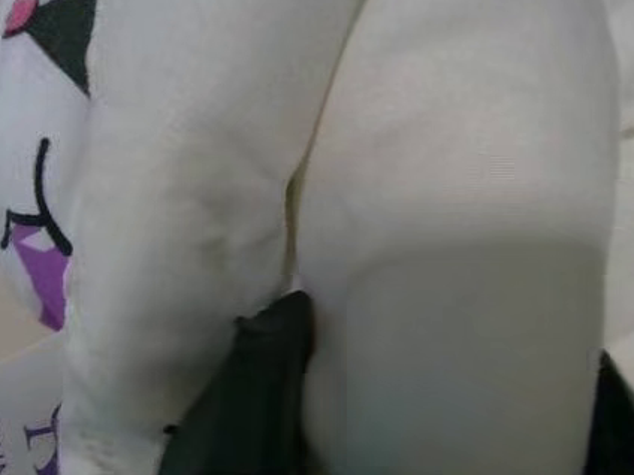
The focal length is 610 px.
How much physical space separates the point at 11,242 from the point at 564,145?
0.12m

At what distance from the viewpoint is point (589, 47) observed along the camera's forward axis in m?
0.08

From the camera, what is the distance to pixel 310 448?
7.4cm

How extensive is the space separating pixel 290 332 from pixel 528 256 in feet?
0.12

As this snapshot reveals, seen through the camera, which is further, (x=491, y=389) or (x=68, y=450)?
(x=68, y=450)

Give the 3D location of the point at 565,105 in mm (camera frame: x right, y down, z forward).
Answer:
(31, -16, 73)

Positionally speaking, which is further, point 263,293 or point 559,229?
point 263,293

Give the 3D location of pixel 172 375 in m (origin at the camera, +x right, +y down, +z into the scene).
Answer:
(-0.022, 0.021, 0.093)

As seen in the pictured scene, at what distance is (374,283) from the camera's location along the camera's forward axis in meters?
0.08

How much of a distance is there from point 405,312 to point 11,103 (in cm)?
11.0

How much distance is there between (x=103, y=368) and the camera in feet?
0.30

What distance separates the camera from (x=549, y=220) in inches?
2.64

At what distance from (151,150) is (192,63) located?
0.01m

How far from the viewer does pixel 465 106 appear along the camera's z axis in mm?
74

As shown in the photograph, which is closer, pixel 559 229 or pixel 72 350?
pixel 559 229

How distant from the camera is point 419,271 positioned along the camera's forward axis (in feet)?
0.23

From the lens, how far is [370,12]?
8.0 cm

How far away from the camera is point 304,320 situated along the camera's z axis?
89 mm

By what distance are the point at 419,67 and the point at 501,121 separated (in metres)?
0.01

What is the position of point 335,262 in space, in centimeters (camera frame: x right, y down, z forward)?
(0.3, 0.4, 8.7)

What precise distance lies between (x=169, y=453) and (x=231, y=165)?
38mm
